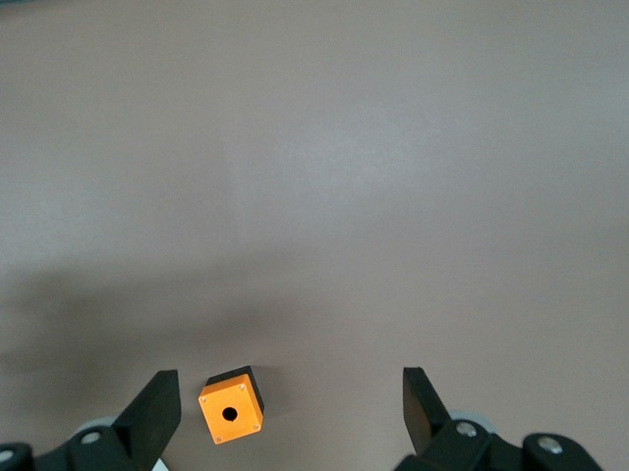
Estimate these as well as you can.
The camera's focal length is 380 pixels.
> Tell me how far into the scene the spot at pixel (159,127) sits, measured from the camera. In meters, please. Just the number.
0.568
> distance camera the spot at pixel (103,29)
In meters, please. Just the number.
0.551
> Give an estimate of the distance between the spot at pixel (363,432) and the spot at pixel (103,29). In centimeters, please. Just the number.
74.3
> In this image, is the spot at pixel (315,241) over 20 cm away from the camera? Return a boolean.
true
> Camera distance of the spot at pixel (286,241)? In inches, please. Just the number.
23.3
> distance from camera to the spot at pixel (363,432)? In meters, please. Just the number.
0.628
